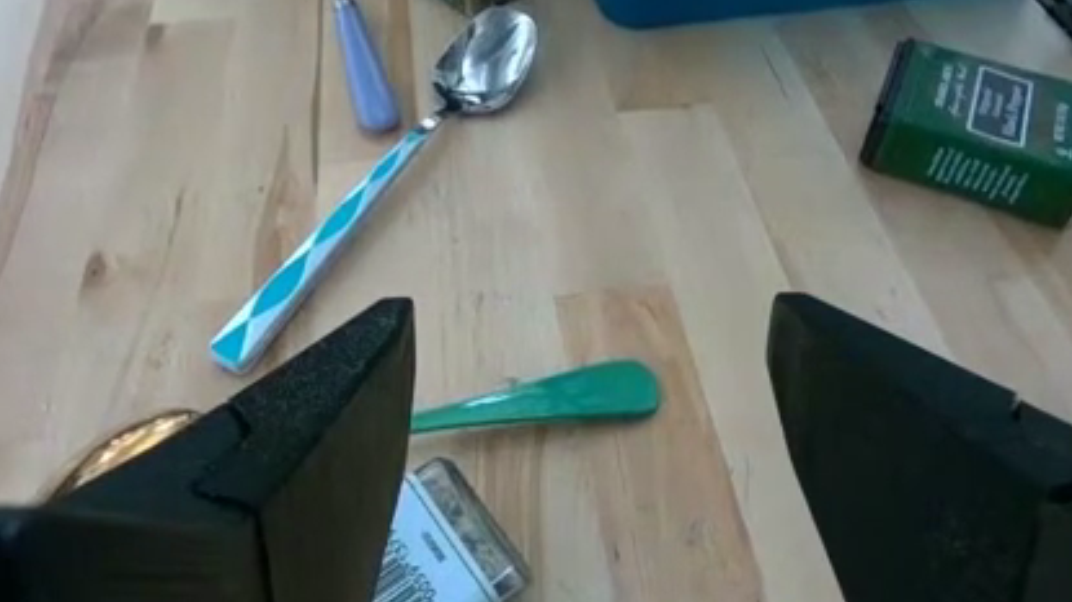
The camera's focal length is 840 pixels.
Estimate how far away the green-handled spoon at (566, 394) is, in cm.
27.5
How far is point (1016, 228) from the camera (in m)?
0.327
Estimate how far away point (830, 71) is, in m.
0.391
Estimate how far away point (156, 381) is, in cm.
28.6
